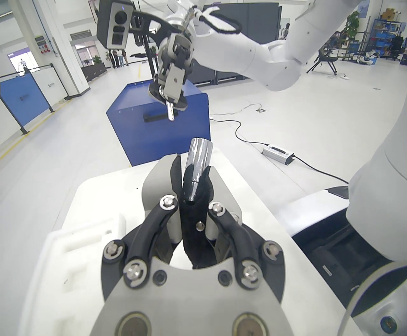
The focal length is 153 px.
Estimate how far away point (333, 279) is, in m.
0.51
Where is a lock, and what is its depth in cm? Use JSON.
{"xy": [197, 159], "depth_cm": 12.1}
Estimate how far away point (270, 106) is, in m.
2.53
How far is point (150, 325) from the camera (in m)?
0.05
